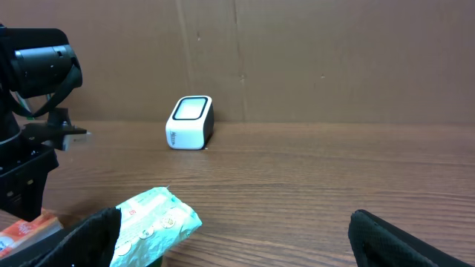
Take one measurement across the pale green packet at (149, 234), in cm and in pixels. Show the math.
Actual size ≈ 6.2 cm
Endpoints: (126, 201), (163, 253)
Size in the image = √((163 − 126)² + (253 − 201)²) = 64 px
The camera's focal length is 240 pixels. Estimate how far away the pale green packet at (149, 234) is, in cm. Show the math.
Depth = focal length × actual size / size in the image = 240 × 6.2 / 64 = 23.2 cm
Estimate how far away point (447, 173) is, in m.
0.379
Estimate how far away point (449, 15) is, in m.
0.446
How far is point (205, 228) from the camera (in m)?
0.331
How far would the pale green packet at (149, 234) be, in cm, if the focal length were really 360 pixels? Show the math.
Depth = focal length × actual size / size in the image = 360 × 6.2 / 64 = 34.9 cm
